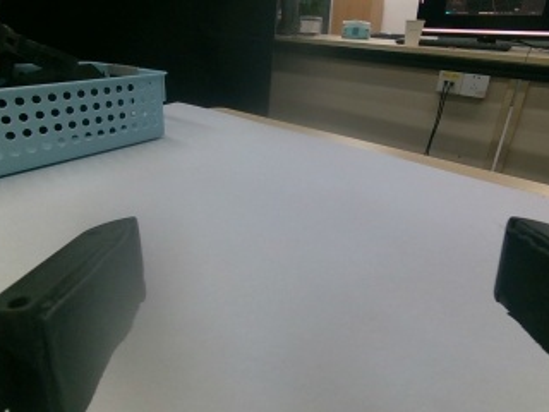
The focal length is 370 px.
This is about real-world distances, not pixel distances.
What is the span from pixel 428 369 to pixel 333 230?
0.449ft

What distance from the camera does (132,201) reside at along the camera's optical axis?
0.341m

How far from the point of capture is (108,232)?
0.083m

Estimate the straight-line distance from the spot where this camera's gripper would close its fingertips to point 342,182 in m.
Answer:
0.286

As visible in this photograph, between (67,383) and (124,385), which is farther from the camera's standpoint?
(124,385)

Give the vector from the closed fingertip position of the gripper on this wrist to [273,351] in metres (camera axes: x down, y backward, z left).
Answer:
(0.070, -0.083, 0.013)

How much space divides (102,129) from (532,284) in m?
0.451

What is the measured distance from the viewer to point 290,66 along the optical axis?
1737 millimetres

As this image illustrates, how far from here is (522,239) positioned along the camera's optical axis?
81 mm

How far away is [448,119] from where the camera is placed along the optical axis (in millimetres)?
1402

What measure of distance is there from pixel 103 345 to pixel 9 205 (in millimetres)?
327

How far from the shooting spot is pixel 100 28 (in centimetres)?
95.5

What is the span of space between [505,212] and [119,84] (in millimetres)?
428

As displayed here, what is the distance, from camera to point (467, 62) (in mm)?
1277

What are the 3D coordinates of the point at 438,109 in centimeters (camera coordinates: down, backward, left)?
(-37.2, -140.6, -63.0)

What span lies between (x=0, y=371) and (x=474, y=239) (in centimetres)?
31.2

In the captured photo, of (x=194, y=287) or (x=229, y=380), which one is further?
(x=194, y=287)

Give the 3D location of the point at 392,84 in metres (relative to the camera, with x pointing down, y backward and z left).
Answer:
(-0.487, -1.481, -0.474)

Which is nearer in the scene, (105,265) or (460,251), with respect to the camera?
(105,265)

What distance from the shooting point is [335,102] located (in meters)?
1.661

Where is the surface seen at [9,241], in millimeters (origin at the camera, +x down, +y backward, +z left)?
(26, -282, 197)

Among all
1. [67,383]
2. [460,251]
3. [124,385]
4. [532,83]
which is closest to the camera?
[67,383]

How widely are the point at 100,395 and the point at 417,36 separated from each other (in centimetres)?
158.8

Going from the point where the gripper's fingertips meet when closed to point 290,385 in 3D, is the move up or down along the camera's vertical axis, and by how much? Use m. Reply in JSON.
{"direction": "down", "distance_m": 0.079}

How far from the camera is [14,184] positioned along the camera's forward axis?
1.215 feet

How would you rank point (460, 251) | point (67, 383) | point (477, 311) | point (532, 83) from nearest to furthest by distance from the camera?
point (67, 383) → point (477, 311) → point (460, 251) → point (532, 83)

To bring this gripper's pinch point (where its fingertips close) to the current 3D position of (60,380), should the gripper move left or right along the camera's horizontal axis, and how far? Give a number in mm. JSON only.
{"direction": "left", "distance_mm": 46}
